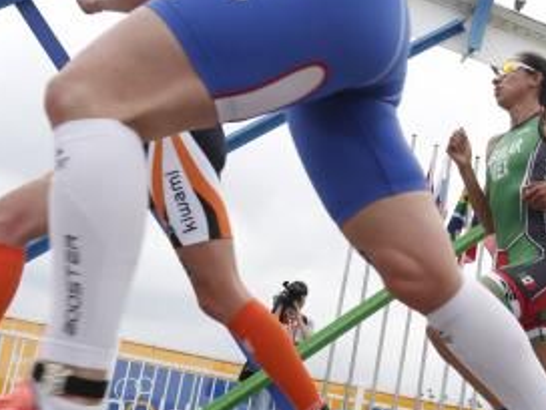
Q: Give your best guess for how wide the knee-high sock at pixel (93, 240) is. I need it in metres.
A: ~0.12 meters.
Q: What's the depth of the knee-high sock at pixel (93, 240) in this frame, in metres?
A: ~1.19 meters.
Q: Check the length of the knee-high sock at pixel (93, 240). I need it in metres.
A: ~0.32 meters.
